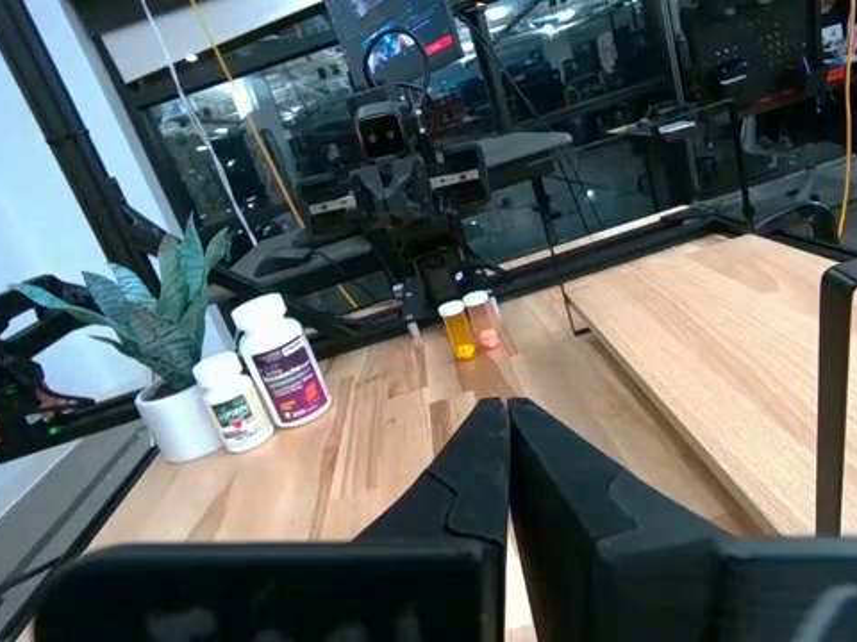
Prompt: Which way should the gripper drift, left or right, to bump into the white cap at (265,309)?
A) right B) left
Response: B) left

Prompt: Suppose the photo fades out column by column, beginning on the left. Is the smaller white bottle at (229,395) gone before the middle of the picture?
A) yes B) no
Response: A) yes

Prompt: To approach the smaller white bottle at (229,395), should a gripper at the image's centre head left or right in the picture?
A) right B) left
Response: B) left

